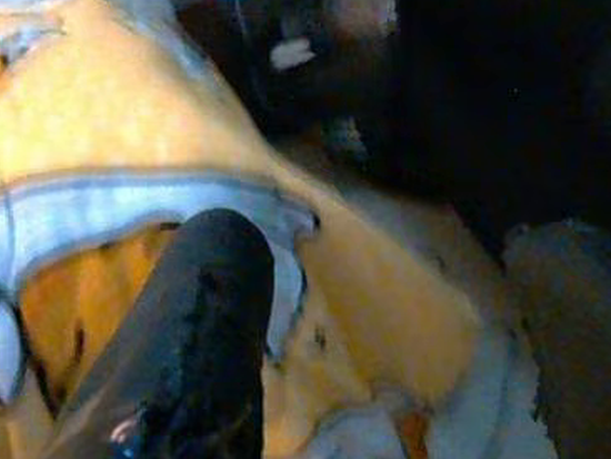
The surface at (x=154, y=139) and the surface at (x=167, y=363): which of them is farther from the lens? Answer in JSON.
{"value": "surface at (x=154, y=139)"}
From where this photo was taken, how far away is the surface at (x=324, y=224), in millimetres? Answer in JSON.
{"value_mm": 512}
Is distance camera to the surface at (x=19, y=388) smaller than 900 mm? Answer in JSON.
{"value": true}
